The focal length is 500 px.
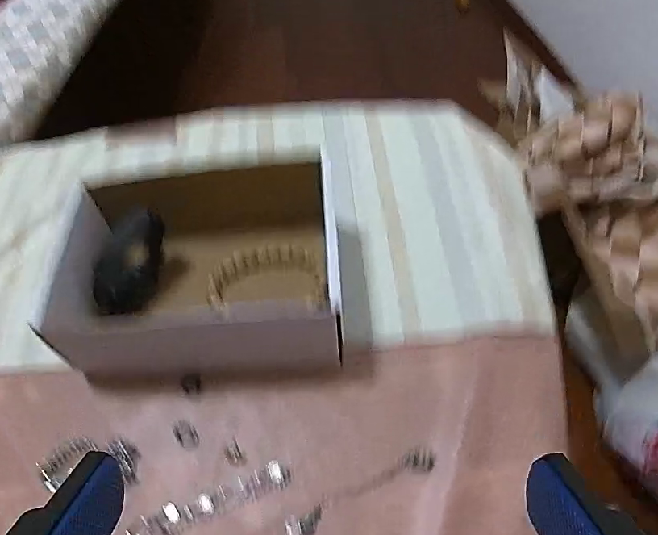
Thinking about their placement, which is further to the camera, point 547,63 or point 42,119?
point 547,63

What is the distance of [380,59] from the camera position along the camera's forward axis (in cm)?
132.2

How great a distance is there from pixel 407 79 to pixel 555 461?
1.295m

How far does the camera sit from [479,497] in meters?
0.253

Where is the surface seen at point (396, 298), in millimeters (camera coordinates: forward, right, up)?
(334, 45, -20)

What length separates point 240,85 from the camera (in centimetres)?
127.7

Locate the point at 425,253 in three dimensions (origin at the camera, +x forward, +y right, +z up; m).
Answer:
(0.353, 0.069, 0.010)

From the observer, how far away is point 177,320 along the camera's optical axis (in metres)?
0.253

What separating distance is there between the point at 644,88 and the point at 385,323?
0.893 m

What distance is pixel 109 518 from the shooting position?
8.9 cm

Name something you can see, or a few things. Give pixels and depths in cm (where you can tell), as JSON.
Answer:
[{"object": "wooden bead bracelet", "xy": [267, 273]}, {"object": "black wristband", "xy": [130, 261], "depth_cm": 32.0}, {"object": "open cardboard box", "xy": [198, 345], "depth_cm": 27.6}, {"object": "silver chain bracelet", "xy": [72, 455]}]

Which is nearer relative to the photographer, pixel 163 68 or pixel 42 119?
pixel 42 119

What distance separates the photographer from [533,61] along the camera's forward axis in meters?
0.866

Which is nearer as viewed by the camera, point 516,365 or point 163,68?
point 516,365

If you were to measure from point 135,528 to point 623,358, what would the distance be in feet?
1.995

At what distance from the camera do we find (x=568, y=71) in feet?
3.743

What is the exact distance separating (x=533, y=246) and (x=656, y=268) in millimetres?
401

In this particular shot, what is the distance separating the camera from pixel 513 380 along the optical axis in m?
0.294
